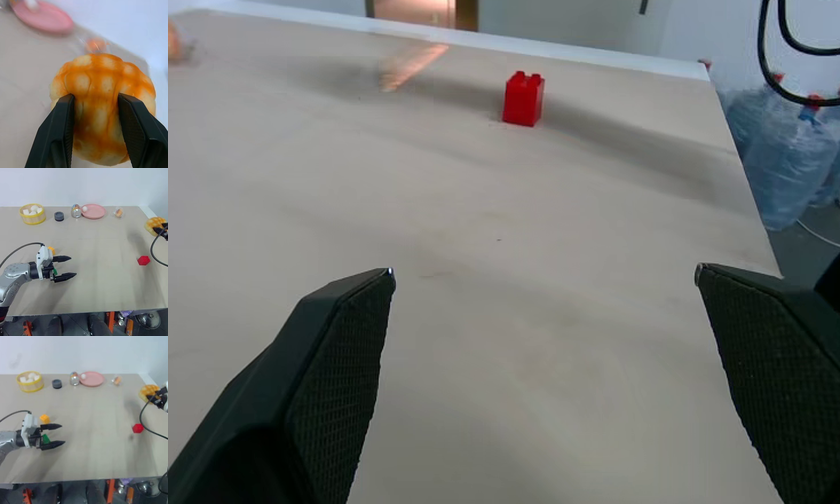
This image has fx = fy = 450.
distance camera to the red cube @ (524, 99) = 420 millimetres
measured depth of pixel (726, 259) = 294 millimetres
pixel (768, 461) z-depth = 74 millimetres
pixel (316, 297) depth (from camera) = 76 millimetres
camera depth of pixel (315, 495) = 62 millimetres
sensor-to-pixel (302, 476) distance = 60 millimetres
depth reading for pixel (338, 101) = 466 millimetres
